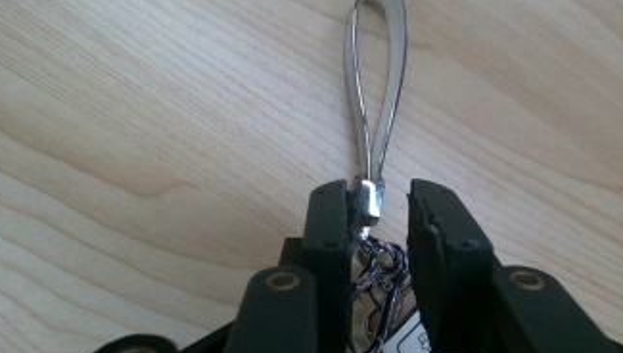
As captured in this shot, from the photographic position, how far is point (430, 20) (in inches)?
6.58

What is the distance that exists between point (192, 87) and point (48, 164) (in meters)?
0.06

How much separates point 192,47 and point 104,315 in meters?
0.10

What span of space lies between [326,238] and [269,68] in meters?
0.10

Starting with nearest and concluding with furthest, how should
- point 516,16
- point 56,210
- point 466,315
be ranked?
1. point 466,315
2. point 56,210
3. point 516,16

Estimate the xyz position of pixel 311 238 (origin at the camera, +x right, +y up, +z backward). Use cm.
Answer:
(0.0, -1.2, -8.0)

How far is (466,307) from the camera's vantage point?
0.07 meters

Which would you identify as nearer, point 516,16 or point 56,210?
point 56,210

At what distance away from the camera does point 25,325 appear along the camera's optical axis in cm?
14.7

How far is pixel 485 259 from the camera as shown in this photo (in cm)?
7.3

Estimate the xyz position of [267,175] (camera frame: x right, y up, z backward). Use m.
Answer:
(-0.016, 0.000, -0.157)

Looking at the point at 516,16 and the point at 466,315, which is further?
the point at 516,16

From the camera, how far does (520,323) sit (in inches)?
2.29

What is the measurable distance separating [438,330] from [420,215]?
2.5cm

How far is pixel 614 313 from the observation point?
0.543ft

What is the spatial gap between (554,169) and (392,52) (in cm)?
8.4

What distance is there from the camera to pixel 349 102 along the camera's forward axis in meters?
0.16

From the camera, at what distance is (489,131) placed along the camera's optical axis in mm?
166

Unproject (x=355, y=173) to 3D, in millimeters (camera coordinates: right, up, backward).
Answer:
(17, 1, -160)

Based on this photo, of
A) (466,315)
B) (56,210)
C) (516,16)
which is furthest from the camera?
(516,16)

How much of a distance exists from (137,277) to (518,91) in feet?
0.54

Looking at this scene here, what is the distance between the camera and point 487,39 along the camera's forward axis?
0.554 feet
